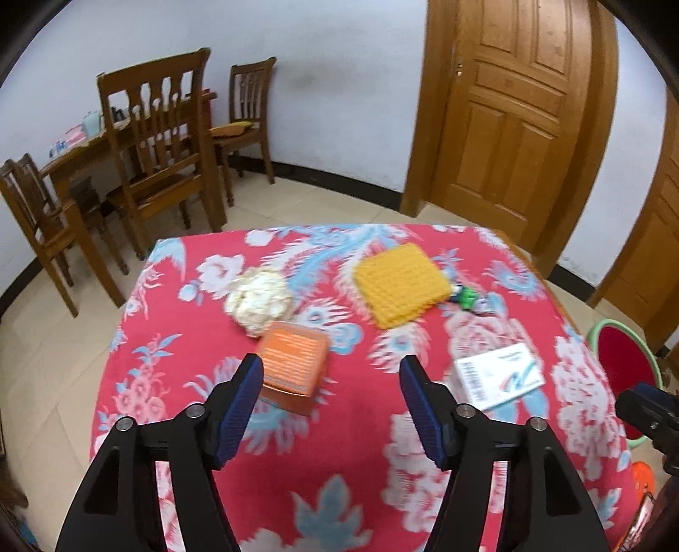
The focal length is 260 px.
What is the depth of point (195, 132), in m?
0.772
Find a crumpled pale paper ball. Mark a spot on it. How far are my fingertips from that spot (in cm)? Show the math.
Where the fingertips would meet: pixel (333, 358), depth ≈ 13.1 cm
Crumpled pale paper ball: pixel (258, 299), depth ≈ 19.8 cm
Forward = object depth - fingertip depth = 19.8 - 13.1 = 6.7 cm
Right of the fingertips ≈ -5.8 cm
Down from the fingertips ≈ -2.7 cm
Distance = √(forward² + right² + down²) = √(6.7² + (-5.8)² + (-2.7)²) = 9.3 cm
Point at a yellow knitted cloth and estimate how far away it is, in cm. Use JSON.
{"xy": [401, 285], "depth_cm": 24.7}
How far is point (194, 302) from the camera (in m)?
0.250
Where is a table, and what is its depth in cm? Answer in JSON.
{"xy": [361, 446], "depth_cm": 16.4}
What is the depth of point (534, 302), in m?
0.270
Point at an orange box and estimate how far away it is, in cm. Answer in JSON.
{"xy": [293, 365], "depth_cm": 16.1}
